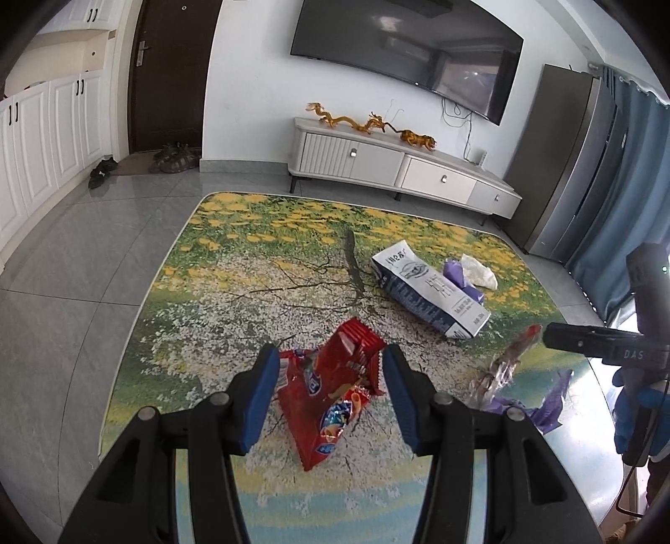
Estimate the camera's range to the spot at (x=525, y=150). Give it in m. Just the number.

1.52

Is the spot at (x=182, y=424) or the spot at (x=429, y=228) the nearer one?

spot at (x=182, y=424)

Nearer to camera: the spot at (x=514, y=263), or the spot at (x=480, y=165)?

spot at (x=514, y=263)

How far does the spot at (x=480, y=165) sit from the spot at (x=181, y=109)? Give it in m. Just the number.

2.52

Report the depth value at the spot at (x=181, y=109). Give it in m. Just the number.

1.54

